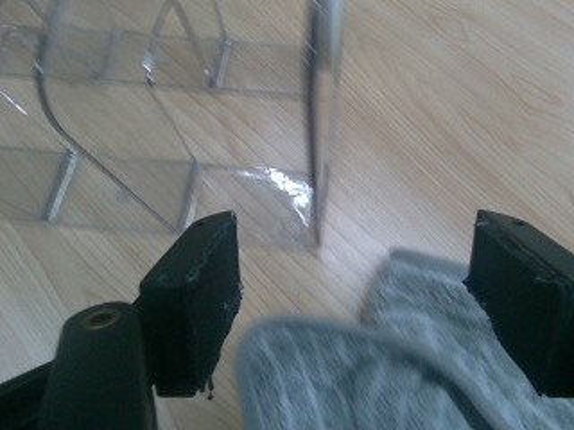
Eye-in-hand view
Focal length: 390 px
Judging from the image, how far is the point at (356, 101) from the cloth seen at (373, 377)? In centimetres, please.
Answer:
16.6
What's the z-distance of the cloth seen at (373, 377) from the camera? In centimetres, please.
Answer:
16.5
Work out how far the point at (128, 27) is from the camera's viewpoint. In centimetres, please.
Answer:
28.7
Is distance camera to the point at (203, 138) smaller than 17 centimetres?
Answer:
no
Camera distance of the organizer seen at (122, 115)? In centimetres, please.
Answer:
26.0
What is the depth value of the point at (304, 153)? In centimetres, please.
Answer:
23.8
